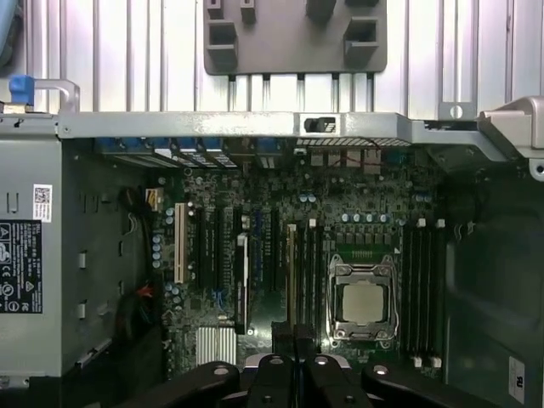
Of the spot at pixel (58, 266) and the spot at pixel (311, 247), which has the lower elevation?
The spot at pixel (311, 247).
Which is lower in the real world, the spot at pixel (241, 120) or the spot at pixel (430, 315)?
The spot at pixel (430, 315).
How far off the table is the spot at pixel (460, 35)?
0.0 in.
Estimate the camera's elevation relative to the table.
15.3 in.
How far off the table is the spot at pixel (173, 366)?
0.7 in.
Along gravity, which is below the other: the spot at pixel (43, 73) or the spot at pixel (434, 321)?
The spot at pixel (43, 73).
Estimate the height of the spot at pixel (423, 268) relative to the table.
0.8 in.
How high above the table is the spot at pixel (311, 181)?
0.7 in.
